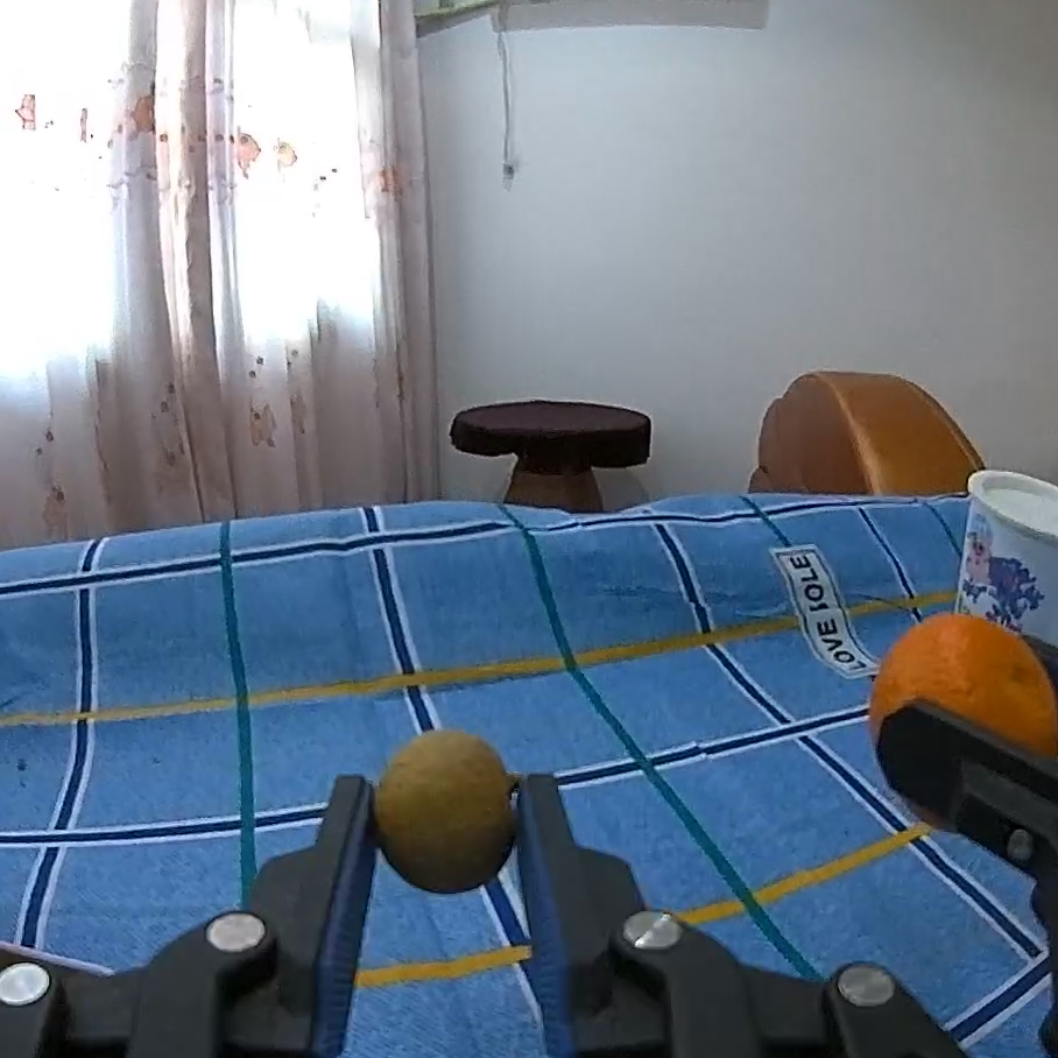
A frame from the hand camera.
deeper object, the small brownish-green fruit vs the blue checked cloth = blue checked cloth
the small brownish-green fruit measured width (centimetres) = 2
